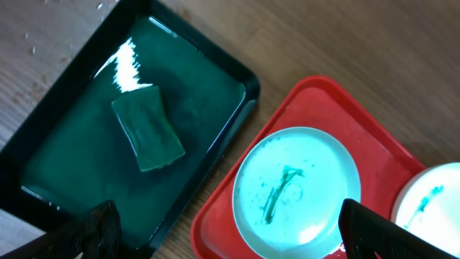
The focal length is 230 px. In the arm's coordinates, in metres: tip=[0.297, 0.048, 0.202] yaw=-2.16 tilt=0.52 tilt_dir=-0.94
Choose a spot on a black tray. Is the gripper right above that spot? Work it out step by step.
Black tray: at (246, 83)
Where the gripper would land: (198, 160)
Gap right in the image ≈ 0.061 m
Gap up in the image ≈ 0.100 m
Image right, in the arm's axes = (cos(yaw), sin(yaw)) = (cos(-2.16), sin(-2.16)) = (-0.556, -0.831)
Image up, in the arm's axes = (-sin(yaw), cos(yaw)) = (0.831, -0.556)
Move = gap right × image right + gap up × image up = 0.061 × (-0.556, -0.831) + 0.100 × (0.831, -0.556) = (0.049, -0.106) m
New position = tip + move = (0.297, 0.048) + (0.049, -0.106) = (0.346, -0.058) m
Distance to move = √(0.049² + (-0.106)²) = 0.117 m
Lined up (within 0.02 m)? 0.117 ≥ 0.02, so no
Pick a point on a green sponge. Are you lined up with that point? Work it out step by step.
Green sponge: at (147, 129)
Where the gripper would land: (198, 160)
Gap right in the image ≈ -0.060 m
Gap up in the image ≈ 0.039 m
Image right, in the arm's axes = (cos(yaw), sin(yaw)) = (cos(-2.16), sin(-2.16)) = (-0.556, -0.831)
Image up, in the arm's axes = (-sin(yaw), cos(yaw)) = (0.831, -0.556)
Move = gap right × image right + gap up × image up = -0.060 × (-0.556, -0.831) + 0.039 × (0.831, -0.556) = (0.066, 0.028) m
New position = tip + move = (0.297, 0.048) + (0.066, 0.028) = (0.363, 0.076) m
Distance to move = √(0.066² + 0.028²) = 0.072 m
Lined up (within 0.02 m)? 0.072 ≥ 0.02, so no
